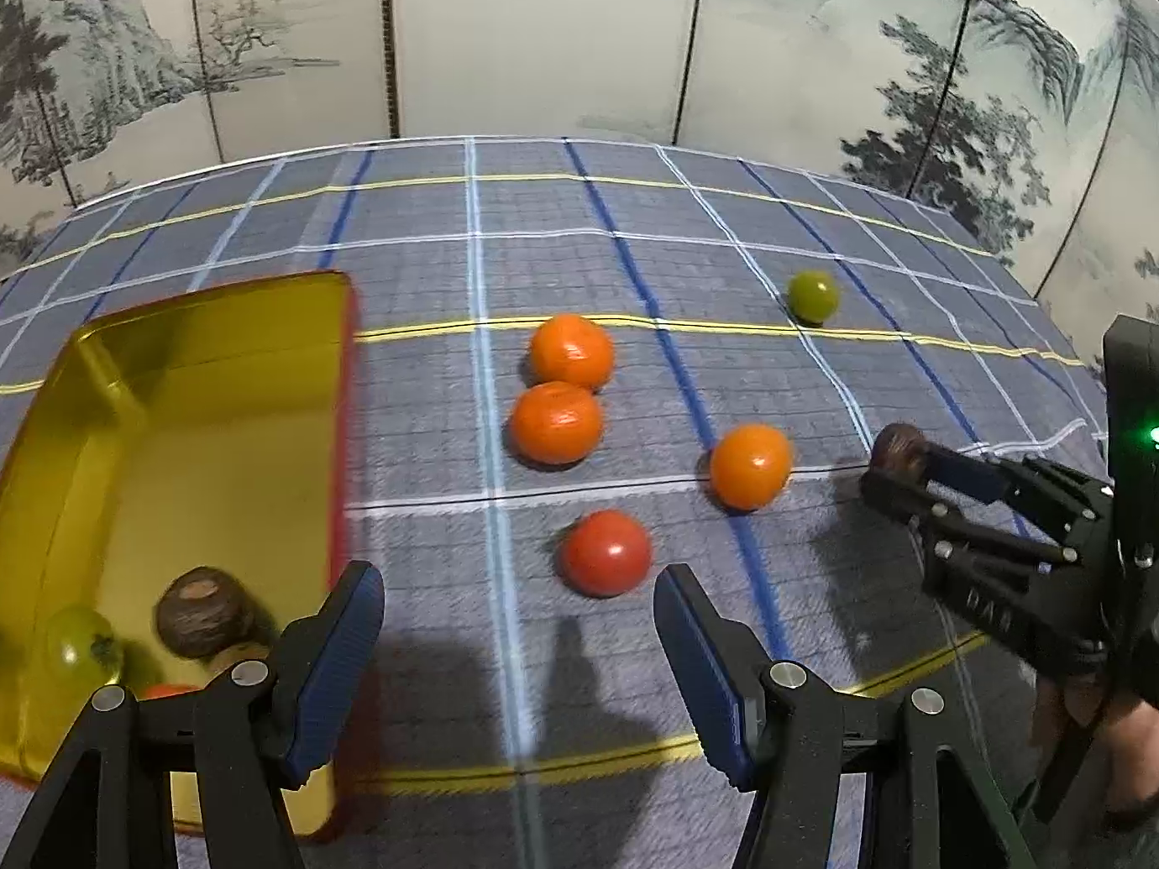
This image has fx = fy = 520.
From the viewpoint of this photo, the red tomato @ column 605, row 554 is 17.1 centimetres away.
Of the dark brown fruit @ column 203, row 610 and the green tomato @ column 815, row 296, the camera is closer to the dark brown fruit.
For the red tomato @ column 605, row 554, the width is 3.2 centimetres.
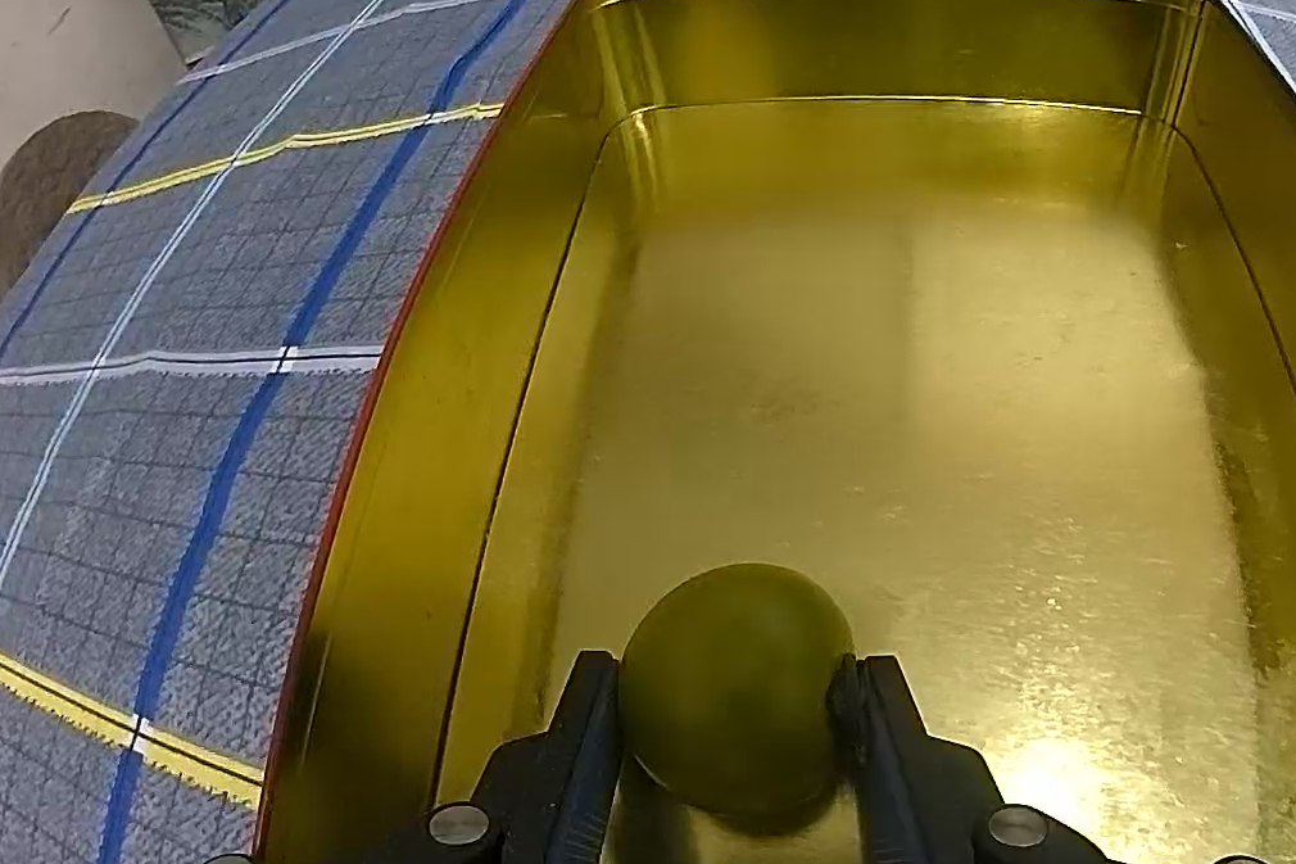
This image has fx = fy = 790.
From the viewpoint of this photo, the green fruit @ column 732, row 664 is 10.3 centimetres away.
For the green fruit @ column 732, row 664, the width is 3.0 centimetres.
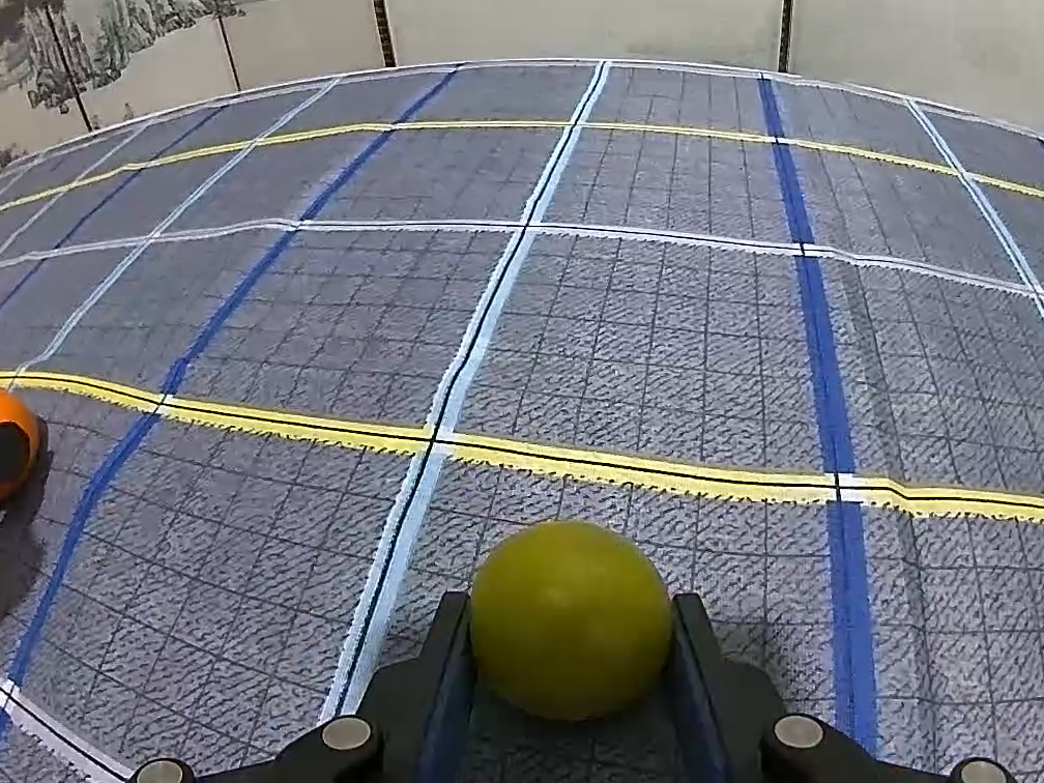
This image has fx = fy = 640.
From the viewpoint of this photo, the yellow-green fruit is 9.7 centimetres away.
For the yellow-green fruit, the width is 3.3 centimetres.
